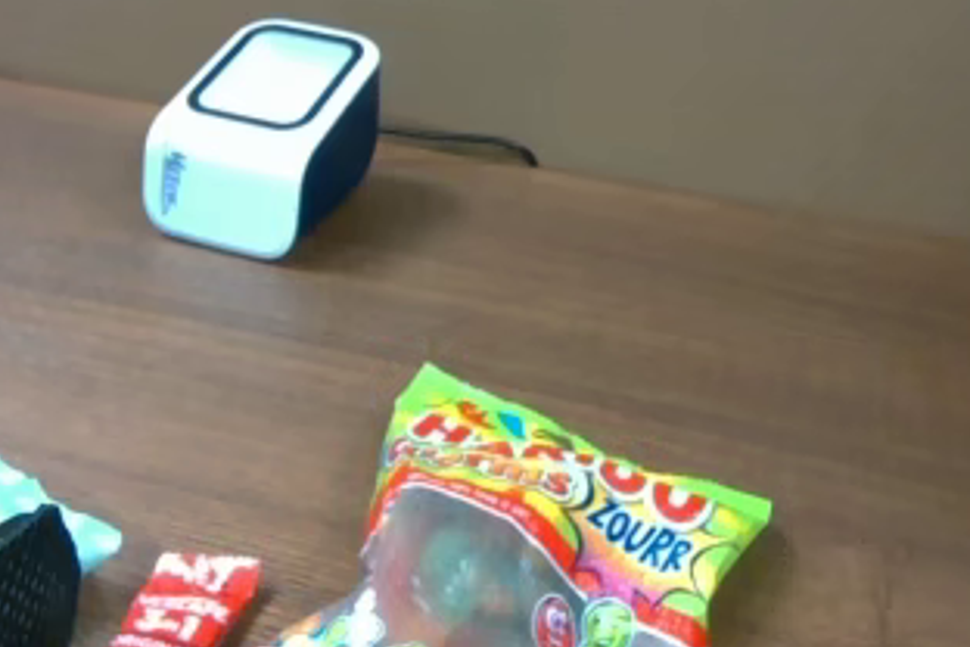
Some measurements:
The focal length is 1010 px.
Taking image rows numbered from the bottom, is the row of the white barcode scanner minus the row of the red stick sachet at 200,589 negative or positive?
positive
To push the white barcode scanner off the nearer of the photo's left and right edges, which side of it do I poke, right or left?
right
Which side edge of the image is the white barcode scanner not close to, right or left?
right
